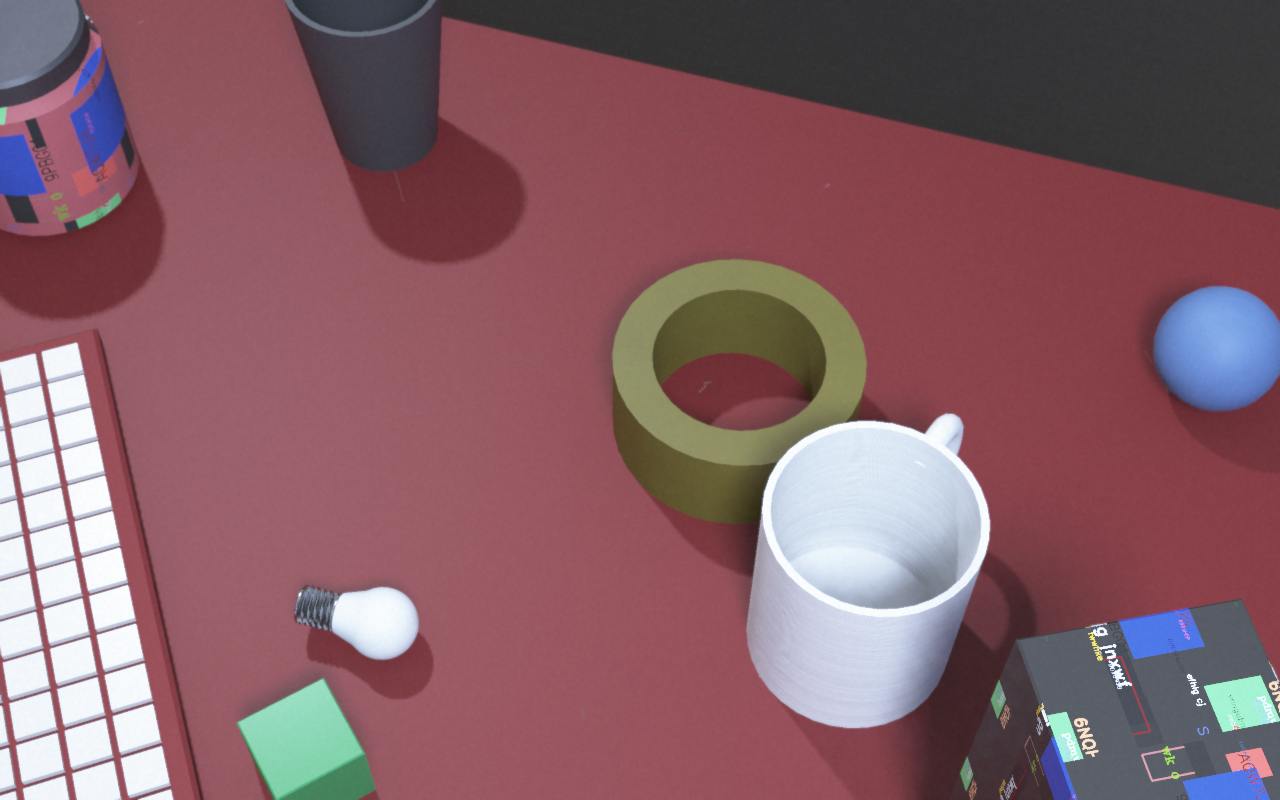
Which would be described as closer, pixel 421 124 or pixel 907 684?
pixel 907 684

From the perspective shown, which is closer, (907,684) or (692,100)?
(907,684)

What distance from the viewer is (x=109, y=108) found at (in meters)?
0.826

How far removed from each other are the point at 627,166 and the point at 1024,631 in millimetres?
312

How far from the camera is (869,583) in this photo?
746 mm

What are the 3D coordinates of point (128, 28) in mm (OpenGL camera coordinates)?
(-276, 200, -938)

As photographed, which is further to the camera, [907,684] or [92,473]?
[92,473]

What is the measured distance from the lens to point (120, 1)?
37.39 inches

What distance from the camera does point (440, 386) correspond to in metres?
0.807

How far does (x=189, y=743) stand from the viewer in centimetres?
69.8

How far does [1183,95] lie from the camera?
1200 mm

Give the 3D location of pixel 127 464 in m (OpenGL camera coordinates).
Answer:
(-0.227, -0.029, -0.770)

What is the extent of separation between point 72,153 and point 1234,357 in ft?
1.762

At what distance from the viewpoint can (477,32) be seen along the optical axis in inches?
36.97

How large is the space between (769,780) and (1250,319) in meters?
0.294

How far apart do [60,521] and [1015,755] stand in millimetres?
428

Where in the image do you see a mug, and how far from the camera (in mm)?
[865,551], 755 mm

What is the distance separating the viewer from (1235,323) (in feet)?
2.501
